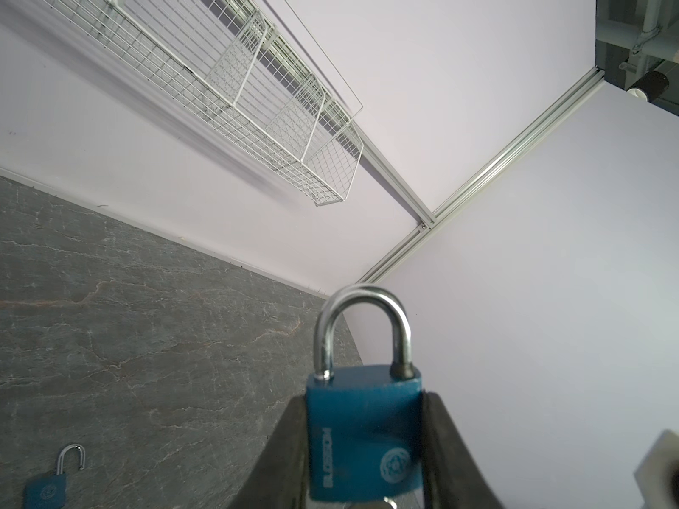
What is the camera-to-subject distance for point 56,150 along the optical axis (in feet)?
1.50

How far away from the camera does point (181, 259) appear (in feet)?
1.84

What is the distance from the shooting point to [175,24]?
1.297 feet

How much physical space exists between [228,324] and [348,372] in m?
0.50

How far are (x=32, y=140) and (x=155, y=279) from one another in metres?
0.24

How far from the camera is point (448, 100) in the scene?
2.006 ft

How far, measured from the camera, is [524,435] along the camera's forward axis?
23.30 inches

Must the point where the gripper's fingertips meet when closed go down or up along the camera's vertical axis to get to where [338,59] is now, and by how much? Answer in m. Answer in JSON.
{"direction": "up", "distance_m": 0.357}

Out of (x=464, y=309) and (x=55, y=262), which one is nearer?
(x=55, y=262)

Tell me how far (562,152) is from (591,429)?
0.62 metres

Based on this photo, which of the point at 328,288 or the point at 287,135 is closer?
the point at 287,135

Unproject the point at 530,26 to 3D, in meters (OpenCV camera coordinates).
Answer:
(0.402, -0.449, 0.568)

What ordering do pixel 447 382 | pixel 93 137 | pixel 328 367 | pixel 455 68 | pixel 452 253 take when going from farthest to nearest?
pixel 452 253, pixel 447 382, pixel 455 68, pixel 93 137, pixel 328 367

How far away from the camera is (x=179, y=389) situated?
1.345 ft

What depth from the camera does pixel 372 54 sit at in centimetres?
49.3

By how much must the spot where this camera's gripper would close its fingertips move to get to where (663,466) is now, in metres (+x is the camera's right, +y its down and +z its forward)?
(0.129, 0.033, 0.017)

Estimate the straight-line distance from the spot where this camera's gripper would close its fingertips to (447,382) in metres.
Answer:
0.72

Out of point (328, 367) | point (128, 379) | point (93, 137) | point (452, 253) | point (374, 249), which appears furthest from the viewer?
point (374, 249)

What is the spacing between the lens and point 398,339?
0.306 ft

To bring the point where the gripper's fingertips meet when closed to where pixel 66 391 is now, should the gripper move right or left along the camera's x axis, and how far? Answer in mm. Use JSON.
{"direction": "left", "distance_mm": 294}

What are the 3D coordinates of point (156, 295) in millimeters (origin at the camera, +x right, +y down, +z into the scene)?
(-288, 60, 476)

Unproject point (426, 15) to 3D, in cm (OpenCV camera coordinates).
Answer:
(15.2, -38.8, 48.3)

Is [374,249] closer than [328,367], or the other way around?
[328,367]

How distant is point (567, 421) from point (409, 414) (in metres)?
0.70

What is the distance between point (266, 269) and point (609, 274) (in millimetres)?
792

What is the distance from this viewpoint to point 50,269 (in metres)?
0.39

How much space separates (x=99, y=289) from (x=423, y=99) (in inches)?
25.18
